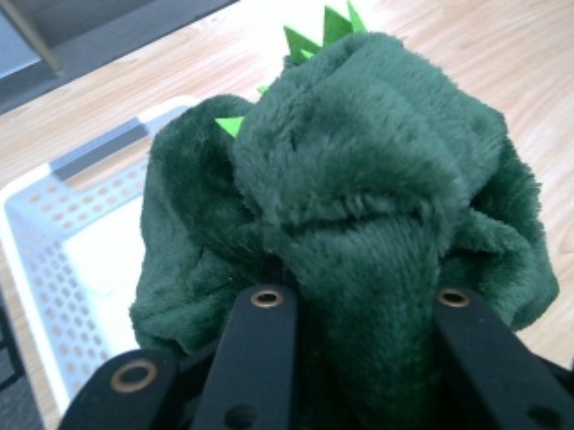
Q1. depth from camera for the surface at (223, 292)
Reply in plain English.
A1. 9.8 cm.

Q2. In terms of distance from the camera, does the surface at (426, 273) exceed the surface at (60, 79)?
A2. Nope

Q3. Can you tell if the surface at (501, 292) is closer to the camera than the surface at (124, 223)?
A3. Yep

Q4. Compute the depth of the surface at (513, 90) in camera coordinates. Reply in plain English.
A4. The camera is 39.7 cm from the surface at (513, 90).

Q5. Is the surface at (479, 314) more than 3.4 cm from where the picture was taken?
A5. Yep

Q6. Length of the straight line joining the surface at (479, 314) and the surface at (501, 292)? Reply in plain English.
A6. The distance is about 2.1 cm.

